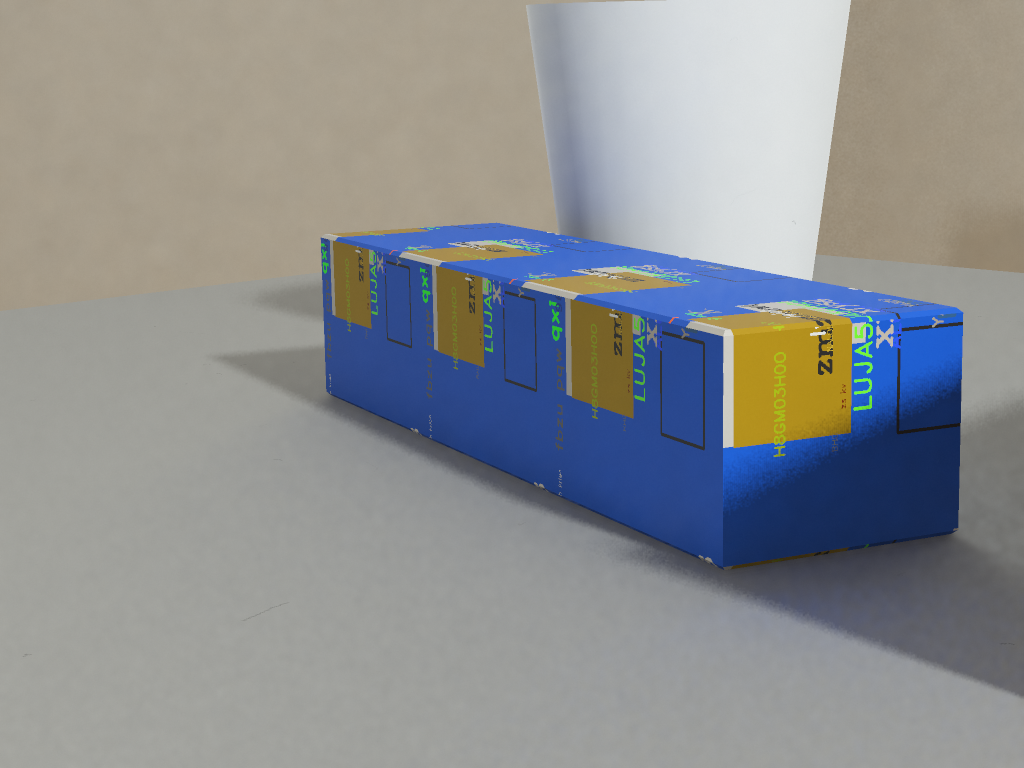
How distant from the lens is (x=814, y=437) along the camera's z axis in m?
0.31

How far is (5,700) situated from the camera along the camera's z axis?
250 millimetres

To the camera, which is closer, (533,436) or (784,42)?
(533,436)

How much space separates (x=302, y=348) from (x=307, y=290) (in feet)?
0.40

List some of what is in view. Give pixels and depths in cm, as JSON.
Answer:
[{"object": "cup", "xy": [692, 124], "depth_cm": 42.9}]

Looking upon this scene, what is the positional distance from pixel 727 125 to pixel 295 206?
2.63 m

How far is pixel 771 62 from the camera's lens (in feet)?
1.40

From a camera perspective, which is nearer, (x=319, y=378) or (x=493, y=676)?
(x=493, y=676)

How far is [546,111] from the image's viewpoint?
454mm

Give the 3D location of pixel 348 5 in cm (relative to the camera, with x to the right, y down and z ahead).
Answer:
(-25.1, -58.2, 298.3)

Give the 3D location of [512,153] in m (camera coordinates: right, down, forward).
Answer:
(0.001, -0.366, 3.082)

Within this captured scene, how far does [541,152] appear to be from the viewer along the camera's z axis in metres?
3.09

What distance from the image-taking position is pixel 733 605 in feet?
0.93

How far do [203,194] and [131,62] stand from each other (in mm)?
225

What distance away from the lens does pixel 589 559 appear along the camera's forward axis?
311mm

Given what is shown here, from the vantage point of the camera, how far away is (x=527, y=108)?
3075mm

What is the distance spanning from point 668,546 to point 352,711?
0.09 m

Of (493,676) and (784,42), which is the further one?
(784,42)
